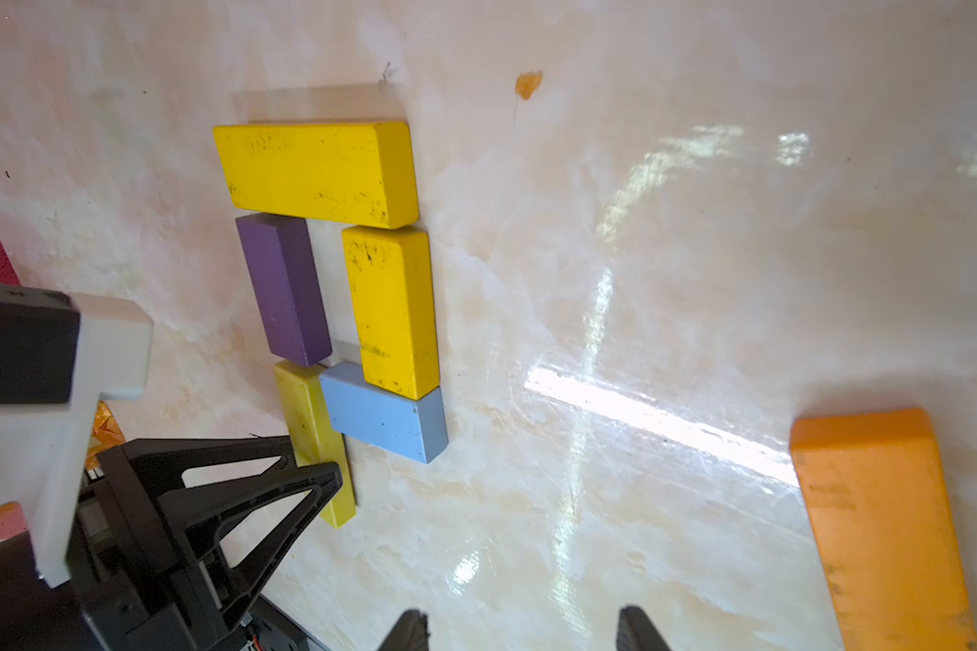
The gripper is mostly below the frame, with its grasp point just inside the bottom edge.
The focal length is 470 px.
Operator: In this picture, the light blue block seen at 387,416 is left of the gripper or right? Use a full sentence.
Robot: Compared with the jaws, the light blue block seen at 387,416 is off to the left.
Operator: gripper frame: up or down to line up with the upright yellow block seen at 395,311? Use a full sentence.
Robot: In the gripper's frame, the vertical direction toward the upright yellow block seen at 395,311 is up.
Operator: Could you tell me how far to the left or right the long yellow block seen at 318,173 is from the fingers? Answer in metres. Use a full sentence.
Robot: In the left-right direction, the long yellow block seen at 318,173 is displaced from the claw by 0.069 metres left.
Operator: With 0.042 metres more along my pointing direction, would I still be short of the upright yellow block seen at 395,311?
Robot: Yes.
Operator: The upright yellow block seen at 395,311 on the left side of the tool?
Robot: Yes.
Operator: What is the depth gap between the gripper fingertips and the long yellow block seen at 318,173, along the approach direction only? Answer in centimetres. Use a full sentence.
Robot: The remaining forward travel before the fingers are even with the long yellow block seen at 318,173 is 11.1 centimetres.
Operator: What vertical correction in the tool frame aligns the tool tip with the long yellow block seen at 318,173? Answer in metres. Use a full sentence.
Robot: The gripper's vertical error to the long yellow block seen at 318,173, expressed in its own frame, is 0.074 metres up.
